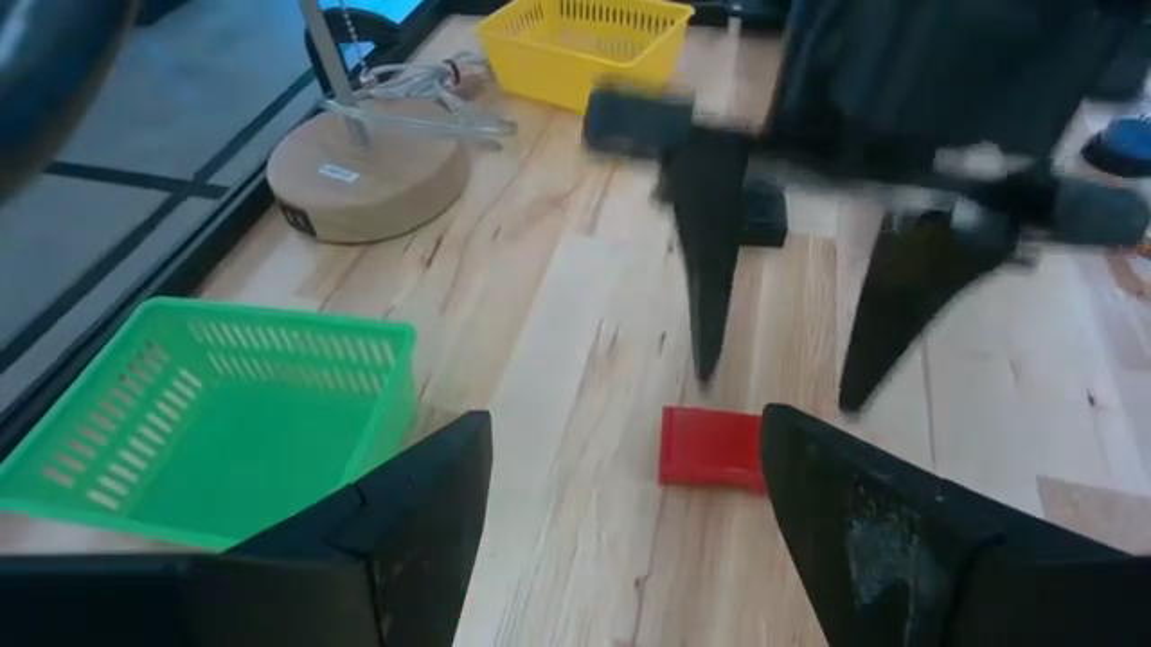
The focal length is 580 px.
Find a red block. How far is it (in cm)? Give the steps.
Position in the image: (709, 439)
Endpoints: (711, 486), (718, 411)
Apparent span = sqrt((718 - 711)^2 + (486 - 411)^2) = 75 px
Physical span ≈ 3.6 cm
Depth = focal length * physical span / apparent span = 580 * 3.6 / 75 = 27.8 cm
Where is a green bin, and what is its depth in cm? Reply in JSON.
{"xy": [238, 405], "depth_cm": 32.0}
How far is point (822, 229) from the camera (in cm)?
38.0
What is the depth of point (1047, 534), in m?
0.061
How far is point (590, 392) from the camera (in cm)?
31.3
